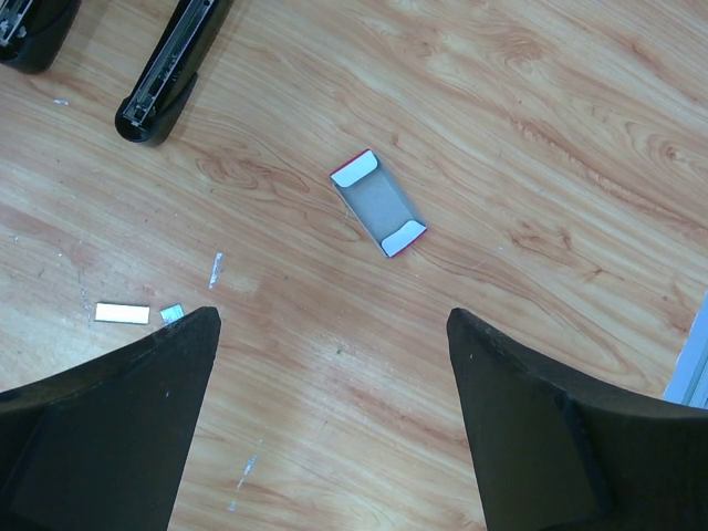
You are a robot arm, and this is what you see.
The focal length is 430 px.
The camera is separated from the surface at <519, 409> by 0.089 meters.
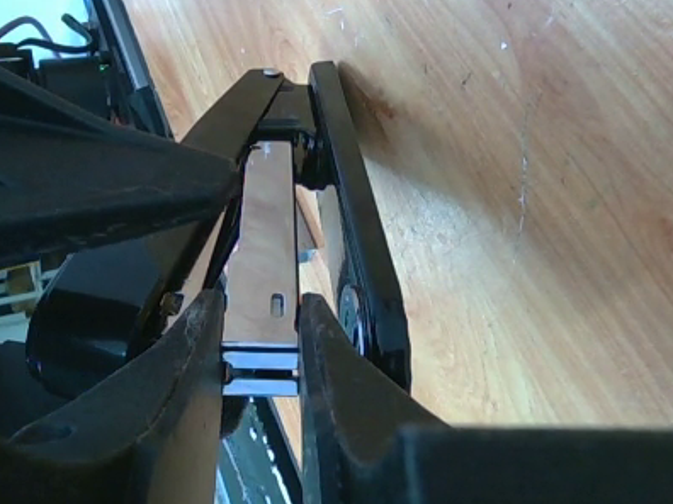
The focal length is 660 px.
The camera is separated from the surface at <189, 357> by 0.102 meters.
